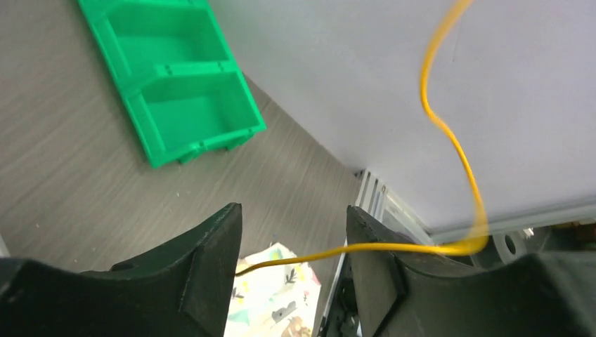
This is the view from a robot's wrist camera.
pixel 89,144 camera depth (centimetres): 41
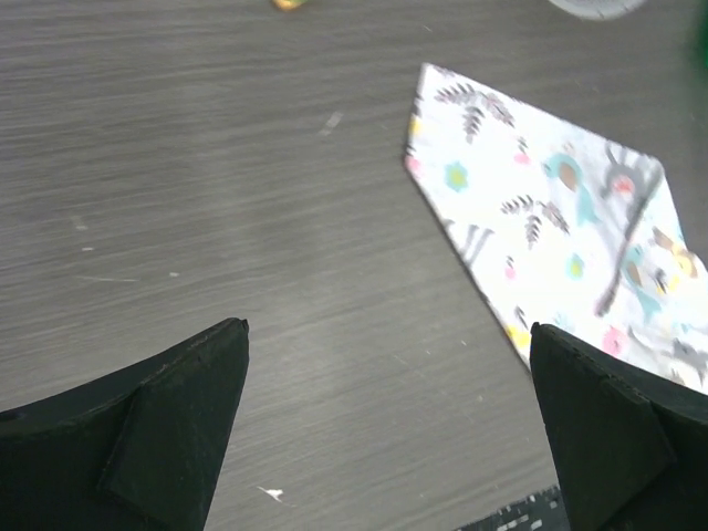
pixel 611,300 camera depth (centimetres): 44
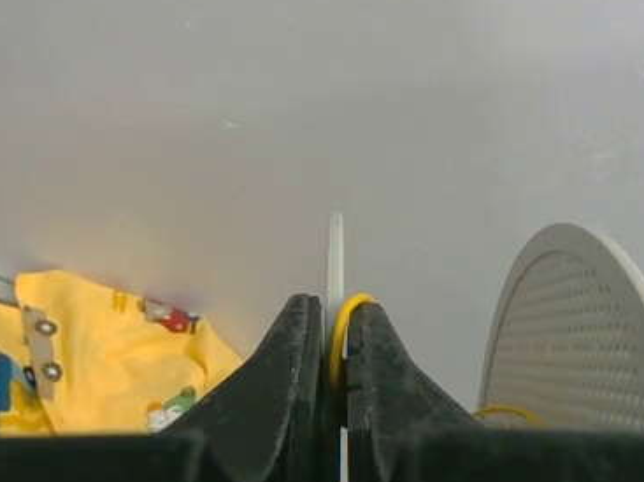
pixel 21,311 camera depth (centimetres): 66
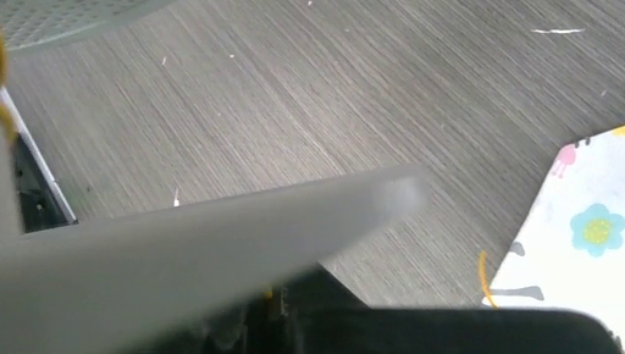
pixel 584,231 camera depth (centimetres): 29
